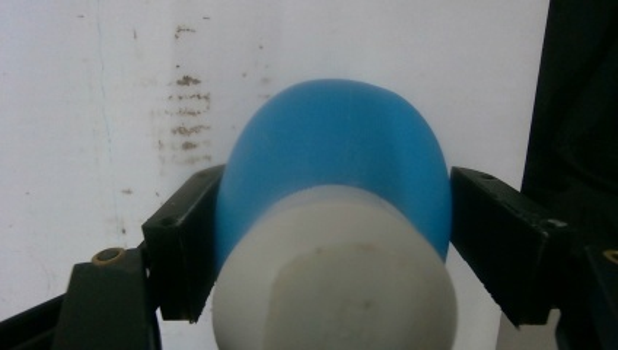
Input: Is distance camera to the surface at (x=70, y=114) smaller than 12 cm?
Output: No.
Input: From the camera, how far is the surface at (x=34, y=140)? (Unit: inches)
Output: Looks like 9.2 in.
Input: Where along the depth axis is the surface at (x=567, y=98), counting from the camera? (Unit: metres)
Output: I'd estimate 0.334 m.
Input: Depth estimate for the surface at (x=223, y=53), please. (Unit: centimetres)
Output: Approximately 21.6 cm.
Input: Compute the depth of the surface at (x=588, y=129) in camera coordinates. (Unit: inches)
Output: 13.0 in, roughly.
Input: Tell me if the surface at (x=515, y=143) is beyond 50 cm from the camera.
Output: No.
